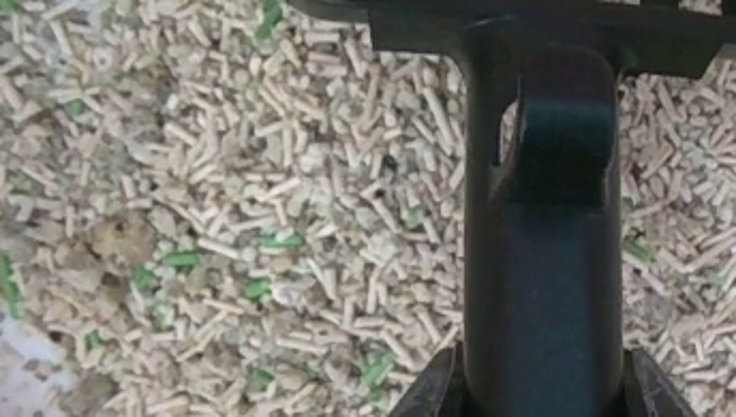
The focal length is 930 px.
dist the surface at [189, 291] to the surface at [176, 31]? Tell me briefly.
Taking depth into account, the surface at [189, 291] and the surface at [176, 31] are 5.0 cm apart.
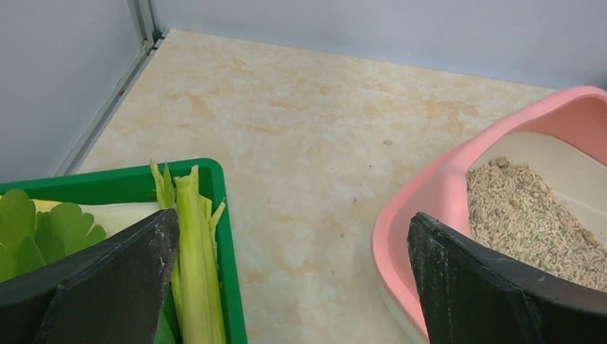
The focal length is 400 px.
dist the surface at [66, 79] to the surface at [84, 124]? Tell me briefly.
Taking depth into account, the surface at [66, 79] and the surface at [84, 124] are 7.3 cm apart.
